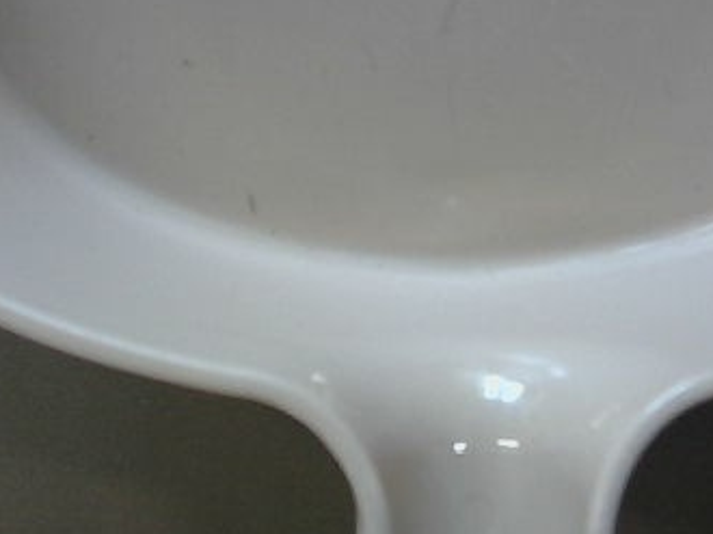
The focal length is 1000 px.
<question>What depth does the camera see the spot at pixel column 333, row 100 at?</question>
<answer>17.7 centimetres</answer>
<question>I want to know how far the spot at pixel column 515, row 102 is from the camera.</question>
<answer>17.5 centimetres</answer>
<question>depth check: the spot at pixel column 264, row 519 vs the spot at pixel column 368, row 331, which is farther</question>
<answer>the spot at pixel column 264, row 519</answer>
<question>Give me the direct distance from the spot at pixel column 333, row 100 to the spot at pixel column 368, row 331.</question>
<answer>4.8 centimetres</answer>
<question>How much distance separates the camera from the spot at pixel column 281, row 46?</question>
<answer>17.7 centimetres</answer>
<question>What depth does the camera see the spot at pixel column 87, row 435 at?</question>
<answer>19.9 centimetres</answer>
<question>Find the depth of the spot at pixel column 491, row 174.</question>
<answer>17.6 centimetres</answer>
